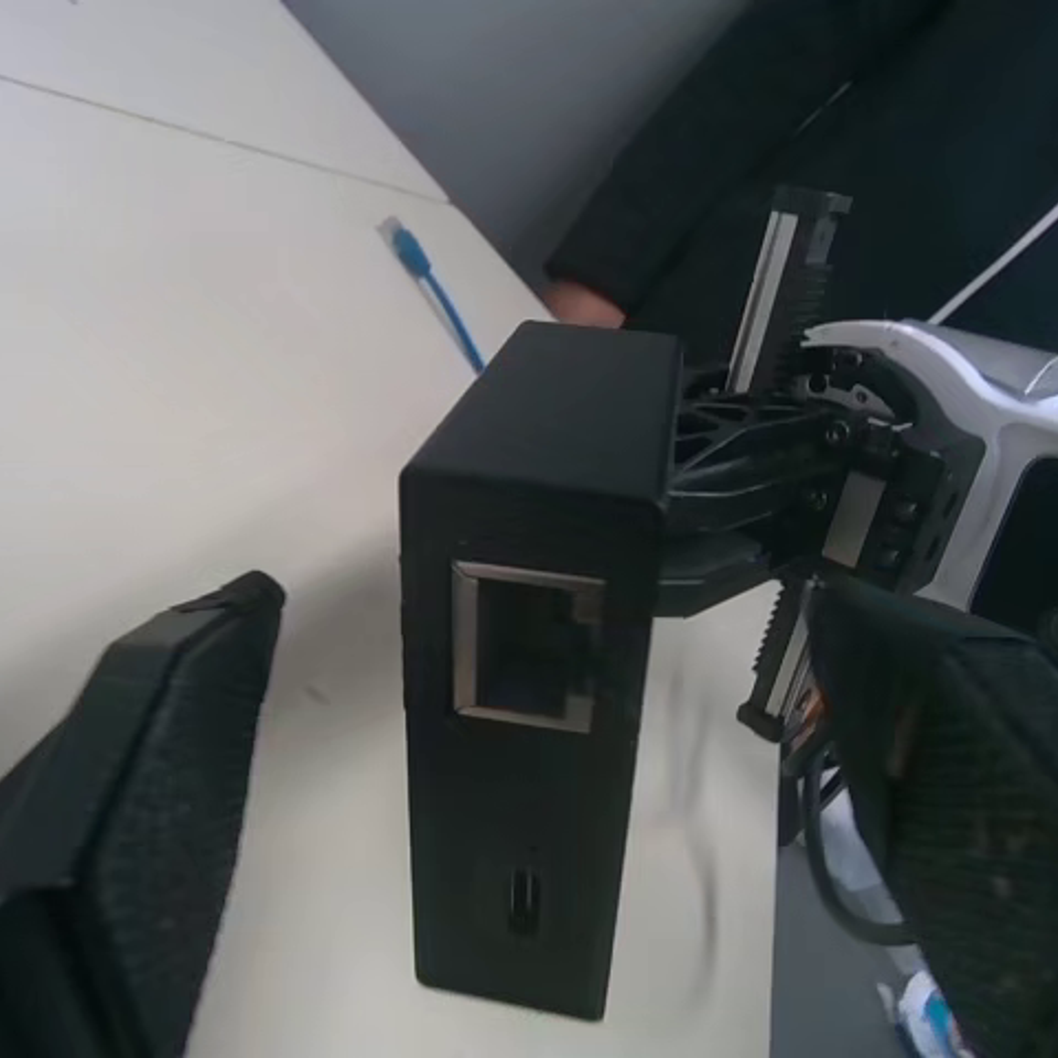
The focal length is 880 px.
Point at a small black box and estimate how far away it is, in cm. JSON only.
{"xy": [532, 497], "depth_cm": 8.1}
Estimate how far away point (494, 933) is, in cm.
10.3
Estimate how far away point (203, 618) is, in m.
0.09
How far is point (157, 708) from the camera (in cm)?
6.9
